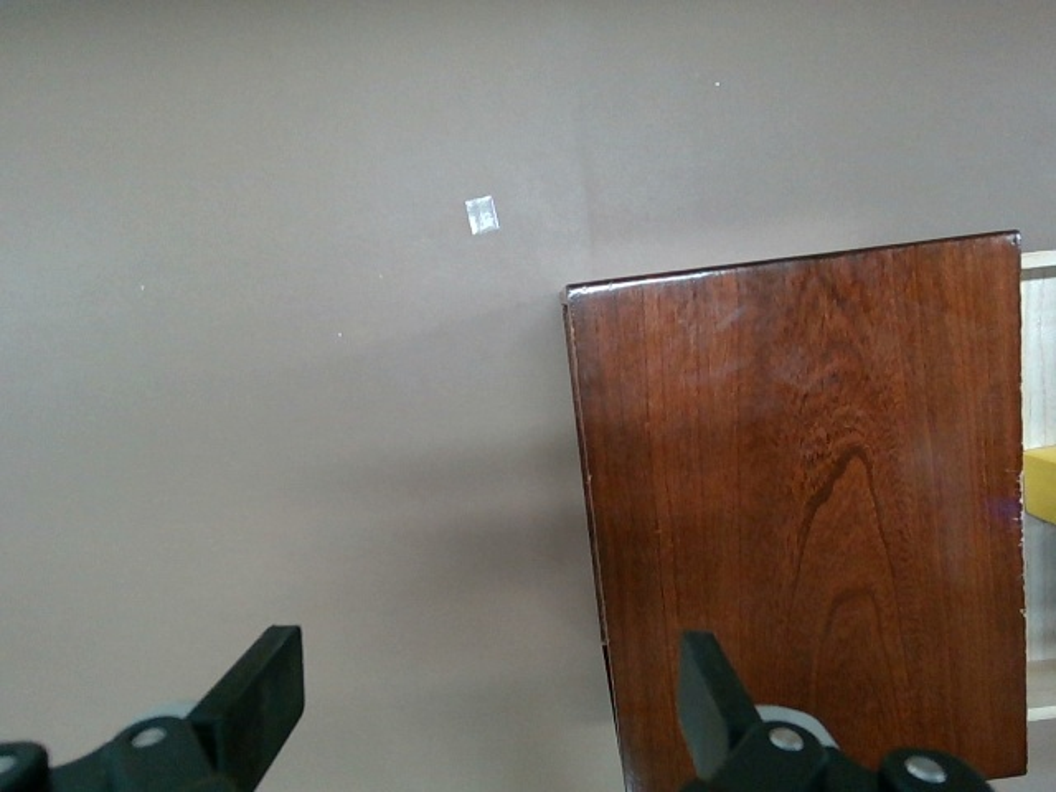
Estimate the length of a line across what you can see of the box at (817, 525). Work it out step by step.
Real size ≈ 25.3 cm
Edges: (593, 550), (1016, 503)
Size in the image = √((1016 − 593)² + (550 − 503)²) = 426 px
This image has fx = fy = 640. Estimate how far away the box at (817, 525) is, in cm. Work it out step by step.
Depth = focal length × real size ÷ size in the image = 640 × 25.3 ÷ 426 = 38.0 cm
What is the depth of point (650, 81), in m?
0.54
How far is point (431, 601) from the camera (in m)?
0.61
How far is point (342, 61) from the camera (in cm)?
53.7
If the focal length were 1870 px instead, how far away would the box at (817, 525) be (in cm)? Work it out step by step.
Depth = focal length × real size ÷ size in the image = 1870 × 25.3 ÷ 426 = 111.1 cm
